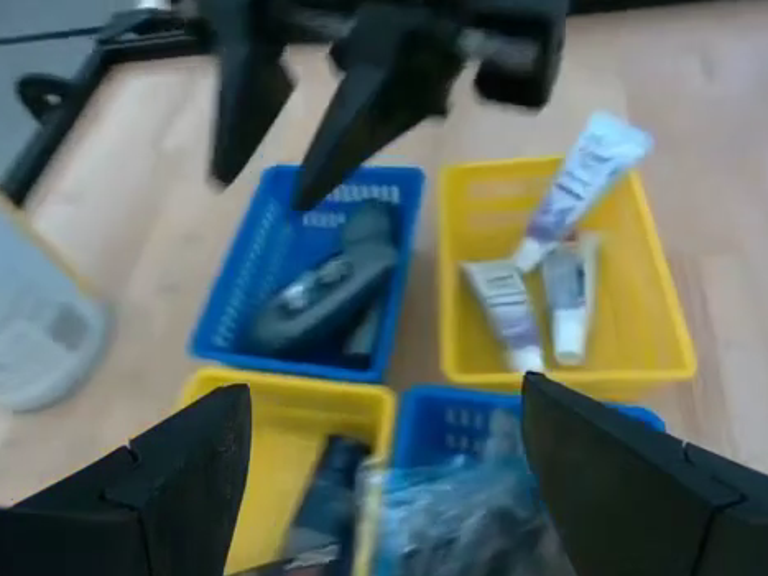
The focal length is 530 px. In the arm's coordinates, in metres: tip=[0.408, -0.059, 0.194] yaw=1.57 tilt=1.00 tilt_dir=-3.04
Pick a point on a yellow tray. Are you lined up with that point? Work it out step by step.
Yellow tray: pixel (642, 351)
Spot straight below the gripper: (412, 543)
Gap right in the picture ≈ 0.127 m
Gap up in the picture ≈ 0.097 m
Picture right, in the arm's axes = (cos(yaw), sin(yaw)) = (cos(1.57), sin(1.57)) = (0.001, 1.000)
Picture up, in the arm's axes = (-sin(yaw), cos(yaw)) = (-1.000, 0.001)
Move = gap right × picture right + gap up × picture up = 0.127 × (0.001, 1.000) + 0.097 × (-1.000, 0.001) = (-0.097, 0.127) m
Goal = tip + move = (0.408, -0.059) + (-0.097, 0.127) = (0.311, 0.068) m
Length of the move = √((-0.097)² + 0.127²) = 0.160 m
Lined up (within 0.02 m)? 0.160 ≥ 0.02, so no
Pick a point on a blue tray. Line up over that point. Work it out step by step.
Blue tray: pixel (286, 239)
Spot straight below the gripper: (412, 543)
Gap right in the picture ≈ -0.074 m
Gap up in the picture ≈ 0.217 m
Picture right, in the arm's axes = (cos(yaw), sin(yaw)) = (cos(1.57), sin(1.57)) = (0.001, 1.000)
Picture up, in the arm's axes = (-sin(yaw), cos(yaw)) = (-1.000, 0.001)
Move = gap right × picture right + gap up × picture up = -0.074 × (0.001, 1.000) + 0.217 × (-1.000, 0.001) = (-0.217, -0.074) m
Goal = tip + move = (0.408, -0.059) + (-0.217, -0.074) = (0.191, -0.133) m
Length of the move = √((-0.217)² + (-0.074)²) = 0.229 m
Already lined up (within 0.02 m)? 0.229 ≥ 0.02, so no
